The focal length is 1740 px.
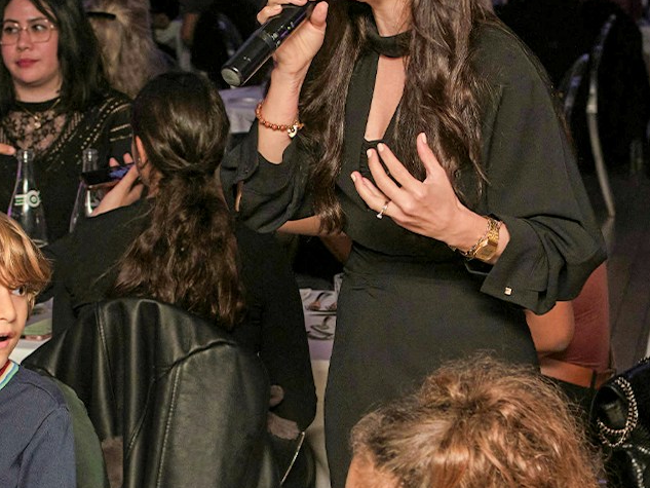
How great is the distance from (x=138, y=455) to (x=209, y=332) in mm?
230

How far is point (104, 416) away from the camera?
9.34 ft

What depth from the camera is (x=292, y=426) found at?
327cm

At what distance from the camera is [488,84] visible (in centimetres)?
246

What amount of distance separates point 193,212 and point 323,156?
2.07 feet

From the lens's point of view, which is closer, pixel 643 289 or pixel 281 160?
pixel 281 160

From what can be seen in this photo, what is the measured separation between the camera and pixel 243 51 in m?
2.39

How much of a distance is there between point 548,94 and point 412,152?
210 mm

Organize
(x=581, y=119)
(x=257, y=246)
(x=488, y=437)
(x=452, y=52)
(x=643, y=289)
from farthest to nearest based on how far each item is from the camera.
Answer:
(x=581, y=119)
(x=643, y=289)
(x=257, y=246)
(x=452, y=52)
(x=488, y=437)

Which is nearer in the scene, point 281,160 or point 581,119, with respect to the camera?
point 281,160

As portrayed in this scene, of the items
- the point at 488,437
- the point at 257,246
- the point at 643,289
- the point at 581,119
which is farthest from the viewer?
the point at 581,119

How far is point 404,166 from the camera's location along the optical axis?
2.39 metres

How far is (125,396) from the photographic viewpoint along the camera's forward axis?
2.84 metres

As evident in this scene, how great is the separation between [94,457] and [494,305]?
0.62 m

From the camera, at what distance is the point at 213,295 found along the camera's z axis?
3148 millimetres

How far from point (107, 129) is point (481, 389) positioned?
99.1 inches

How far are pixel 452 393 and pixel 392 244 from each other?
49cm

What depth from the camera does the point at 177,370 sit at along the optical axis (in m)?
2.81

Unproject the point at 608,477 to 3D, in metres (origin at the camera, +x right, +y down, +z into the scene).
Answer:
(0.55, 0.45, 3.46)

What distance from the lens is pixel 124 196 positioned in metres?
3.52

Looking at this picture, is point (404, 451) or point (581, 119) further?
point (581, 119)

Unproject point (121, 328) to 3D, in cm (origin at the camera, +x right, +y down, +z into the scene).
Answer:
(-33, 14, 284)

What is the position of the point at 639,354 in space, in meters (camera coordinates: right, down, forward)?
(1.13, 0.40, 6.46)
